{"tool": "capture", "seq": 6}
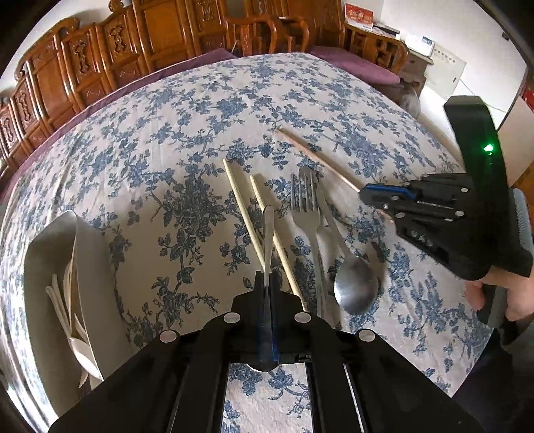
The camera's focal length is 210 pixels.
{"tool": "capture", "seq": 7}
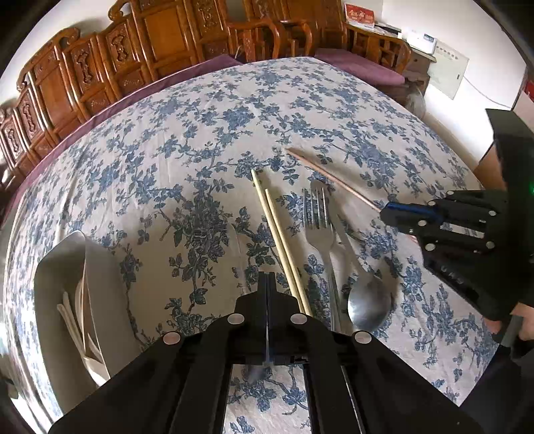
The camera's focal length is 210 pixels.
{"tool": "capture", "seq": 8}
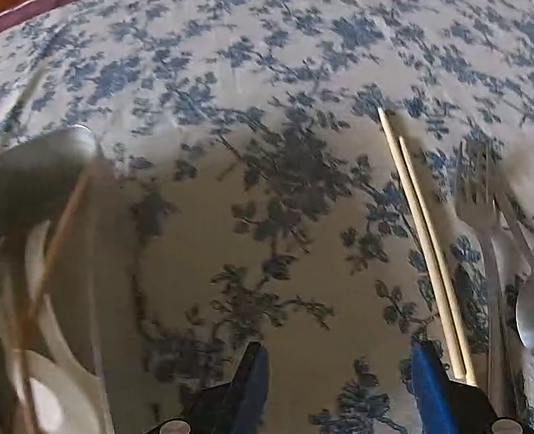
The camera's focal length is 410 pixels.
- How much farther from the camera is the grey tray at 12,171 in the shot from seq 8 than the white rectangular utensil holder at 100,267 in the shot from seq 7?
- 7.8cm.
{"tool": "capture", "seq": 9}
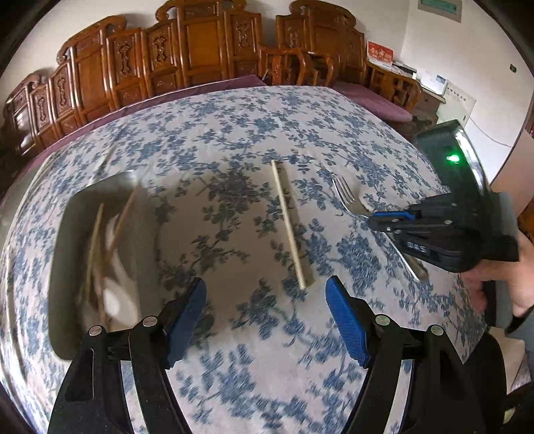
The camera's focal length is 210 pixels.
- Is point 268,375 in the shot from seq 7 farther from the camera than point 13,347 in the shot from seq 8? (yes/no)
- No.
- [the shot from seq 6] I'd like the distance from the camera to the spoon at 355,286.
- About 15.1cm.
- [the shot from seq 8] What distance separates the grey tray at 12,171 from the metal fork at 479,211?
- About 28.7cm.
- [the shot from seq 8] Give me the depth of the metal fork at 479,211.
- About 21.8cm.
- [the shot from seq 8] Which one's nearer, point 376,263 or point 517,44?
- Point 376,263.
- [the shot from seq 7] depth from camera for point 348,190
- About 20.9cm.
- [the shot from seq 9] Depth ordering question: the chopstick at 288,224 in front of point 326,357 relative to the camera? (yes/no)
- No.
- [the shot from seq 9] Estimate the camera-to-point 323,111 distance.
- About 43.9cm.
